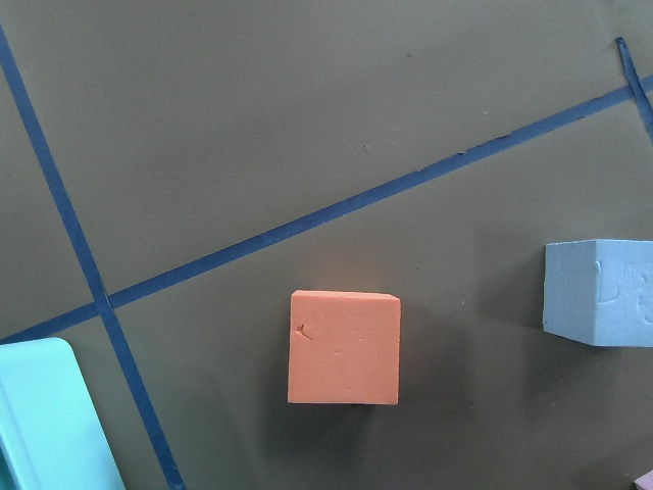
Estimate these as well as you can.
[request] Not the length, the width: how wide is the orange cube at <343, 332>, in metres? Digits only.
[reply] 0.061
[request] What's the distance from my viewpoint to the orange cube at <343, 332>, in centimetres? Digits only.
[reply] 27.0
